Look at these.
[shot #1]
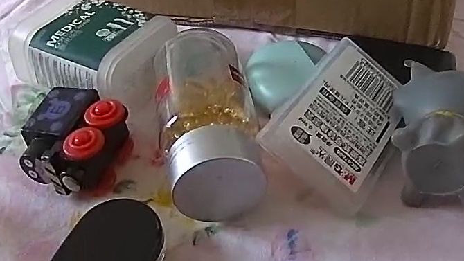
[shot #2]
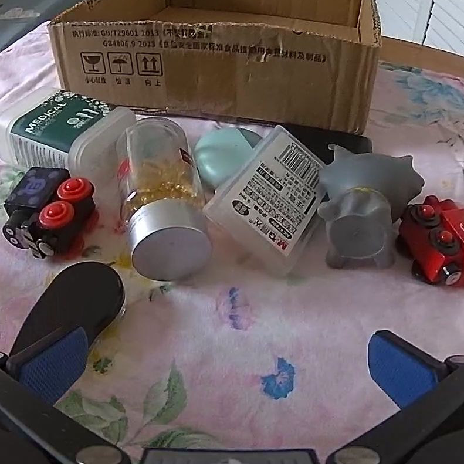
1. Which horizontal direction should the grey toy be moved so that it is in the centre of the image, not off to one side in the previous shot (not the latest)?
left
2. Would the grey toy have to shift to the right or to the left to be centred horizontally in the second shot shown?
left
